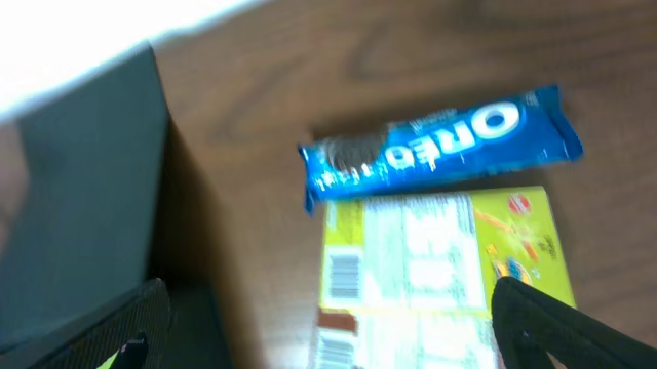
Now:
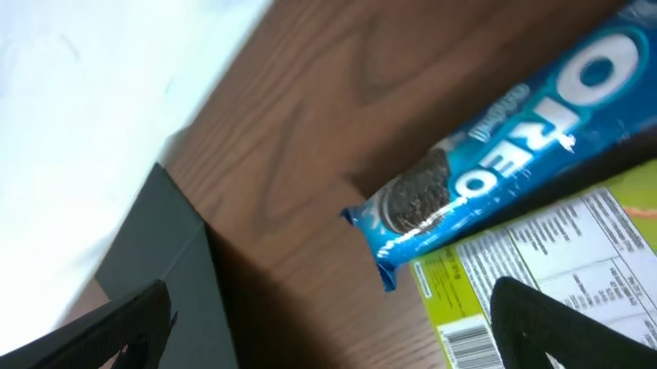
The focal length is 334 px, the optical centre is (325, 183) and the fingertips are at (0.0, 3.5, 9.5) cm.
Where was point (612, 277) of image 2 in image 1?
[449, 246]
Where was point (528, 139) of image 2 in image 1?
[442, 140]
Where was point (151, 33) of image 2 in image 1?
out of view
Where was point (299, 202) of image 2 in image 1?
[261, 129]
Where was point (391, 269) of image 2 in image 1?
[315, 197]
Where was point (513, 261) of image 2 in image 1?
[398, 220]
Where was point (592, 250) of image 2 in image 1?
[446, 227]
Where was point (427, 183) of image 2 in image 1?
[369, 143]
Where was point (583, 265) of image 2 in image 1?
[436, 235]
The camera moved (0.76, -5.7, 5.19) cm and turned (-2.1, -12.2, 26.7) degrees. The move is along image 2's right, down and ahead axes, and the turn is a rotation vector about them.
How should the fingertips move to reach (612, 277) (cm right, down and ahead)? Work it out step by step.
Match in image 1: (449, 246)
Lens distortion: small
Without the rotation = (449, 246) rotated by (2.1, 12.2, -26.7) degrees = (550, 153)
Parallax in y = 153 - 277 = -124 px
Pixels from centre = 153 - 183 = -30 px
Depth = (focal length * move down - pixels from centre * move ahead) / parallax = (334 * (-5.7) - (-30) * 5.19) / (-124) = (-1903.8 - (-155.7)) / (-124) = -1748.1 / (-124) = 14.1 cm
Right of the camera: about 12.3 cm
Down from the camera: about 4.0 cm
Offset = (right, down, depth) - fingertips = (12.3, 4.0, 14.1) - (0.0, 3.5, 9.5) = (12.3, 0.5, 4.6) cm
Is that point where the fingertips would close? no
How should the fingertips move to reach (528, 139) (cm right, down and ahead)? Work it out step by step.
Match in image 1: (442, 140)
Lens distortion: small
Without the rotation = (442, 140) rotated by (2.1, 12.2, -26.7) degrees = (488, 53)
Parallax in y = 53 - 139 = -86 px
Pixels from centre = 53 - 183 = -130 px
Depth = (focal length * move down - pixels from centre * move ahead) / parallax = (334 * (-5.7) - (-130) * 5.19) / (-86) = (-1903.8 - (-674.7)) / (-86) = -1229.1 / (-86) = 14.3 cm
Right of the camera = (x - centre x) * depth / focal length = (528 - 325) * 14.3 / 334 = 8.7 cm
Down from the camera = (y - centre y) * depth / focal length = (139 - 183) * 14.3 / 334 = -1.9 cm
Offset = (right, down, depth) - fingertips = (8.7, -1.9, 14.3) - (0.0, 3.5, 9.5) = (8.7, -5.4, 4.8) cm
Is that point where the fingertips would close? no
